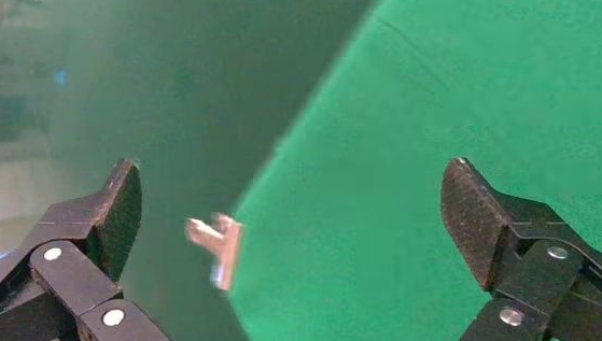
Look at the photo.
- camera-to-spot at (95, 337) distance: 8.2 cm
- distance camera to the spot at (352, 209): 29.2 cm
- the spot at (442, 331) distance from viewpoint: 26.7 cm
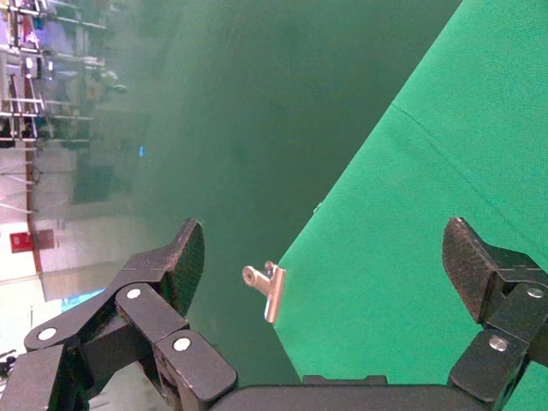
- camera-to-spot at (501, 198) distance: 23.4 cm
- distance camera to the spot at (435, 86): 26.6 cm
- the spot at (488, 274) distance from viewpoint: 11.3 cm
